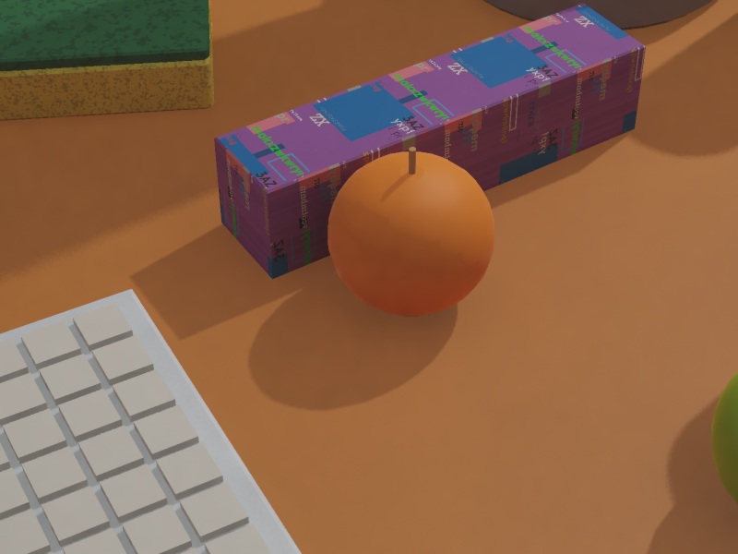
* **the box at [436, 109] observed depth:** 0.58m
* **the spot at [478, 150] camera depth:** 0.59m
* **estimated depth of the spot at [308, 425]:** 0.51m
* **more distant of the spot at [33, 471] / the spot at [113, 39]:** the spot at [113, 39]
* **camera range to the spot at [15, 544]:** 0.45m
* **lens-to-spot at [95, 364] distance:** 0.52m
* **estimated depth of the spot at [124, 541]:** 0.46m
